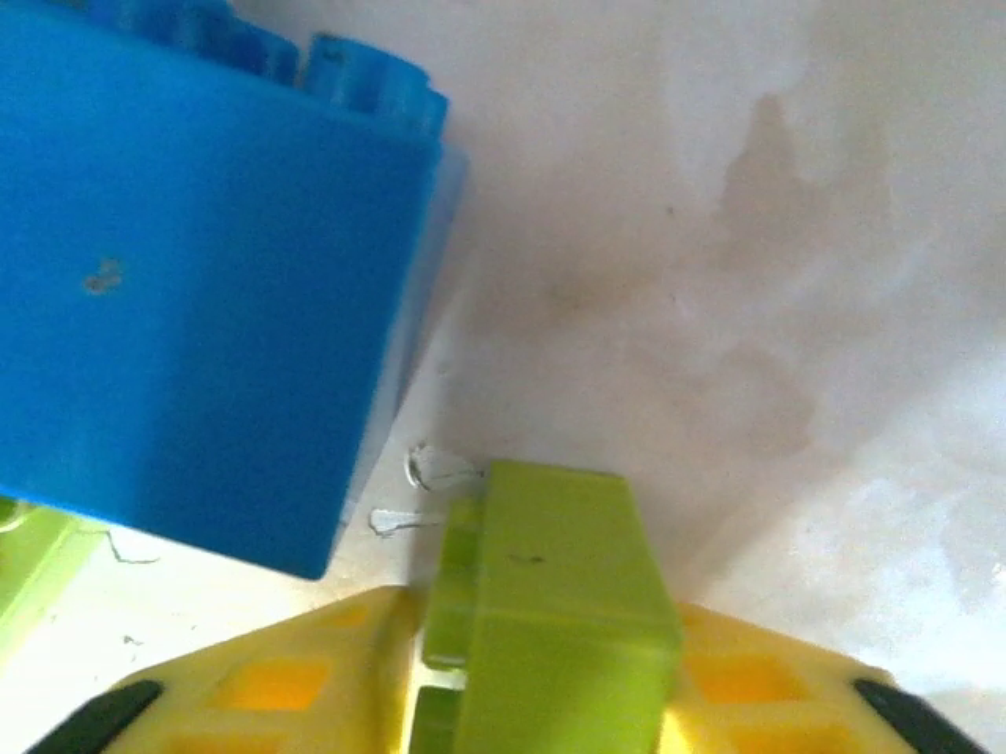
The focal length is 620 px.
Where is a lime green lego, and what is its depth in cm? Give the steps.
Location: (554, 605)
Edge pixels: (430, 603), (680, 634)
Apparent size = √((680 − 430)² + (634 − 603)²) = 252 px
Real size ≈ 2.6 cm
Depth = focal length × real size ÷ apparent size = 620 × 2.6 ÷ 252 = 6.4 cm
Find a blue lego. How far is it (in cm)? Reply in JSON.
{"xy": [189, 299], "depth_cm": 4.6}
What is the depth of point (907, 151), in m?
0.071
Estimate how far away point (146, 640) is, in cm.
9.5
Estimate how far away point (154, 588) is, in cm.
9.2
